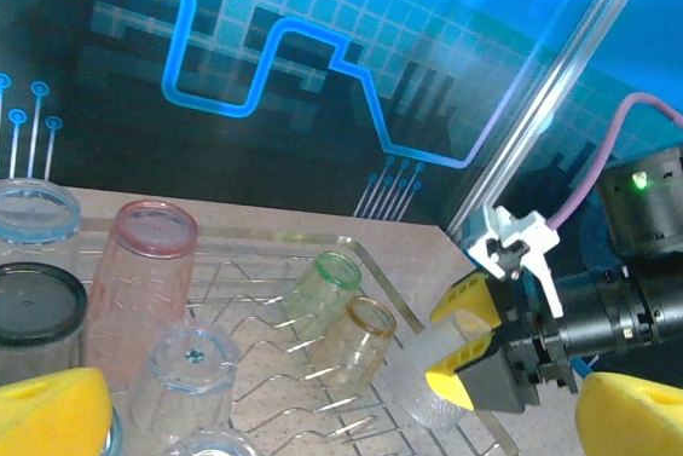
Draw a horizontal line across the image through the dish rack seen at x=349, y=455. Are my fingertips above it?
yes
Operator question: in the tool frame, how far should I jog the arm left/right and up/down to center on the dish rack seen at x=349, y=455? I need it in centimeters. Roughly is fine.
1 cm to the right and 33 cm down
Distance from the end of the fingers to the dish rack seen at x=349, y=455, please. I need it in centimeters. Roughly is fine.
40 cm
